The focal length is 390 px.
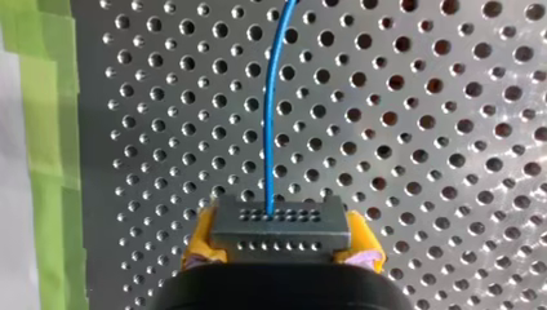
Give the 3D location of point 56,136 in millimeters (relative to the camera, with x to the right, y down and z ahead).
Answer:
(-148, -20, 264)

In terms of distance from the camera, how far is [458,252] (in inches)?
9.42

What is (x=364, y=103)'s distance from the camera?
0.22m

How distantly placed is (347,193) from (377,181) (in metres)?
0.02

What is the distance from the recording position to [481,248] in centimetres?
23.6

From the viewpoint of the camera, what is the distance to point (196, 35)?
0.737 ft

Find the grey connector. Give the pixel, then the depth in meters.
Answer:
(280,227), 0.113 meters

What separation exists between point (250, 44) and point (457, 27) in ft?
0.36

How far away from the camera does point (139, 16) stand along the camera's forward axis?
227 mm

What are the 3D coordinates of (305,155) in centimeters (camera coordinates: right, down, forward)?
(1.8, -0.6, 23.7)

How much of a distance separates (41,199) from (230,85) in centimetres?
16.9

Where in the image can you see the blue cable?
[270,116]

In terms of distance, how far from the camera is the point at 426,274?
25.1 centimetres

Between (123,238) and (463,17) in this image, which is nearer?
(463,17)

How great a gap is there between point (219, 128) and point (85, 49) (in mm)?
95

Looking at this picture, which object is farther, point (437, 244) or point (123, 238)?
point (123, 238)

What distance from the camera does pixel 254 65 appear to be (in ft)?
0.75

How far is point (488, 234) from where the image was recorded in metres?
0.23

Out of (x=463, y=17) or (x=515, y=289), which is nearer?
(x=463, y=17)
